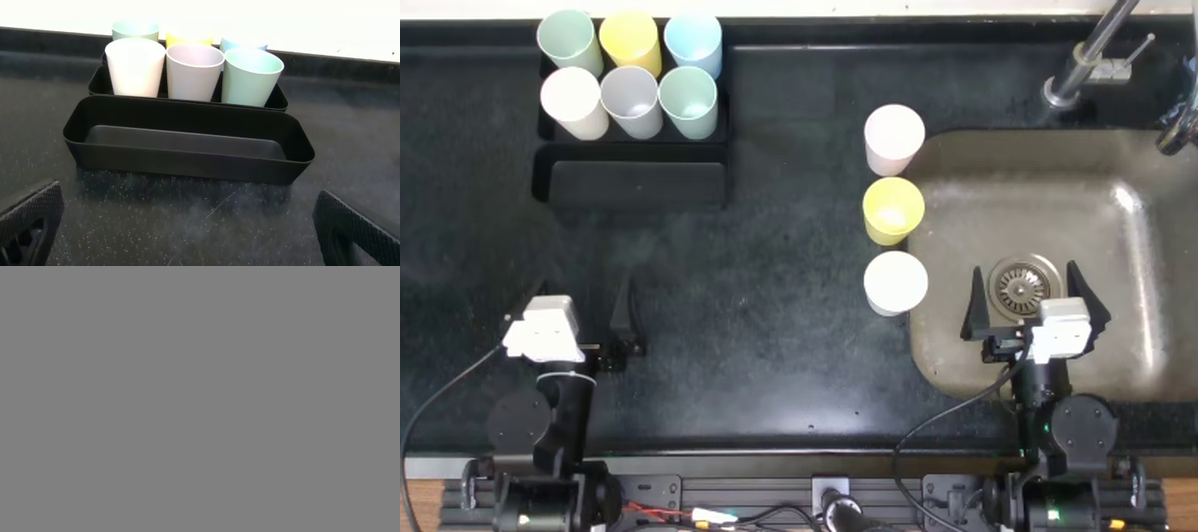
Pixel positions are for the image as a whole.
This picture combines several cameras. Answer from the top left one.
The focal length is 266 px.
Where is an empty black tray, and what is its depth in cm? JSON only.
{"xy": [189, 138], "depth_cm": 36.7}
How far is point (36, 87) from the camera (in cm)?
45.1
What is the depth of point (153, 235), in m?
0.26
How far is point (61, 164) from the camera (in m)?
0.32
